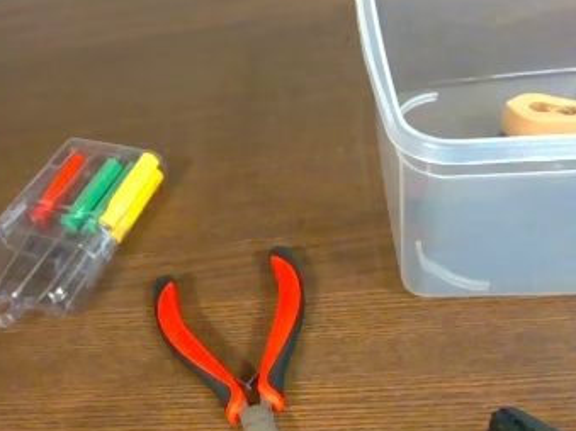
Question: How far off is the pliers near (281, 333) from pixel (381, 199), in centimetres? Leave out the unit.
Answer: 10.1

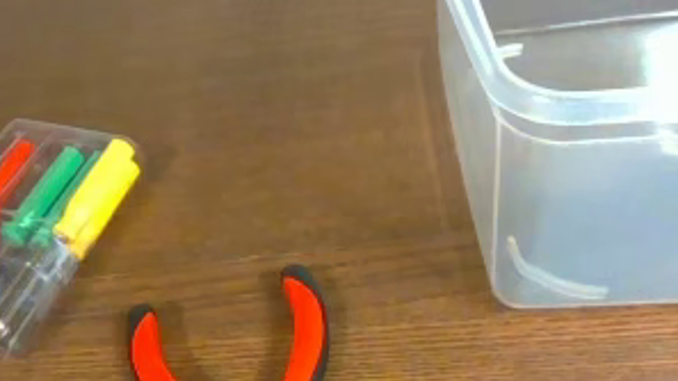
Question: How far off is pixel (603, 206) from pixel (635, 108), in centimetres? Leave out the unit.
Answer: 2.9

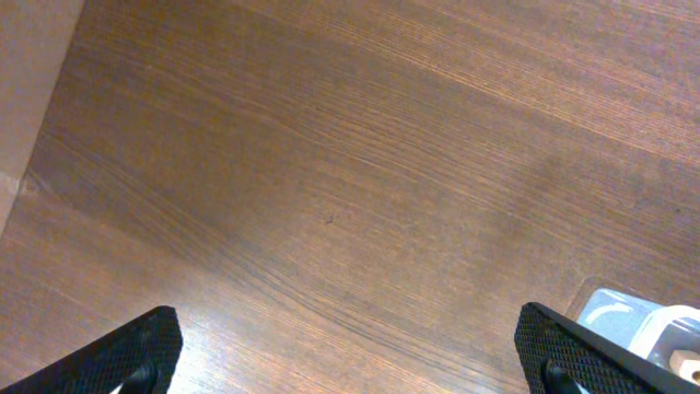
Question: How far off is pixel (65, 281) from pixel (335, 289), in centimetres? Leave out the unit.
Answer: 31.6

